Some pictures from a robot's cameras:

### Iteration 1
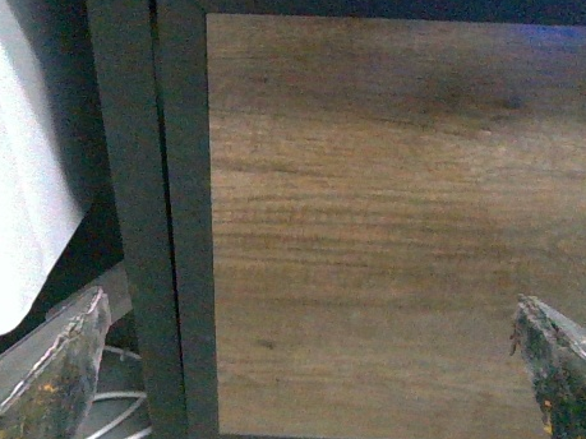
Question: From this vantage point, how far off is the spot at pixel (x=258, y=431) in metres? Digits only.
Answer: 0.504

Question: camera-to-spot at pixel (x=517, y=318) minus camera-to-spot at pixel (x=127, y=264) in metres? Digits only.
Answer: -0.273

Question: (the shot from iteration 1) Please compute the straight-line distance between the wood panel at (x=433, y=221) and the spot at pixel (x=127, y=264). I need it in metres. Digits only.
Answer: 0.225

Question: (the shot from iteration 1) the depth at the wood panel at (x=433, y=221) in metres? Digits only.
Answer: 0.360


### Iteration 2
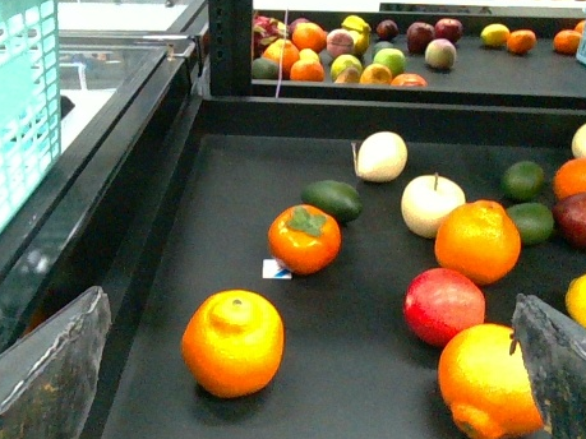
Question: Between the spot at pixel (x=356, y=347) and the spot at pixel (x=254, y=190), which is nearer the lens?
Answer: spot at pixel (x=356, y=347)

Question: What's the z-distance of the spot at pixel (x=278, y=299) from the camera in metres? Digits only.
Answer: 0.620

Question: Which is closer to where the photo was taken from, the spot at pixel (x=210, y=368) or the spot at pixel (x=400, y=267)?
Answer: spot at pixel (x=210, y=368)

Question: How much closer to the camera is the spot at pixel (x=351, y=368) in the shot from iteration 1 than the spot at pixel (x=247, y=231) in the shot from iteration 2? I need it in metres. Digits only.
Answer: 0.283


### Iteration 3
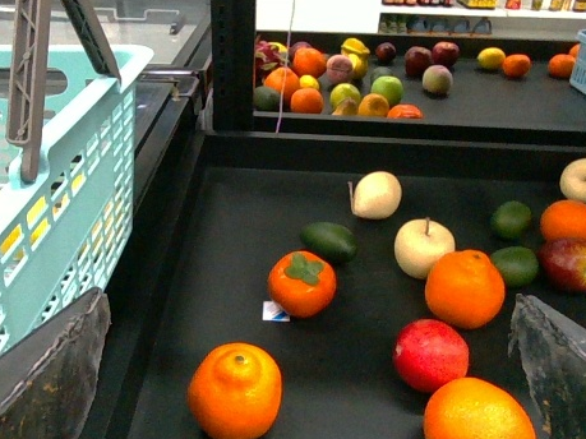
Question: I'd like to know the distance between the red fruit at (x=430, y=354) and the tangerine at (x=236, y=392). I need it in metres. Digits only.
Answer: 0.206

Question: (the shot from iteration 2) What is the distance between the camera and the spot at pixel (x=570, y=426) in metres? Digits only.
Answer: 0.088

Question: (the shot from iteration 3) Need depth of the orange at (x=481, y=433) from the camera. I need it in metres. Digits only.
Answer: 0.450

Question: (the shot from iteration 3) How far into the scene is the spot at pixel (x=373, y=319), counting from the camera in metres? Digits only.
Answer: 0.656

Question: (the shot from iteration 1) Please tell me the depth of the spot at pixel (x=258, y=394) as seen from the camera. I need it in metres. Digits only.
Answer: 0.471

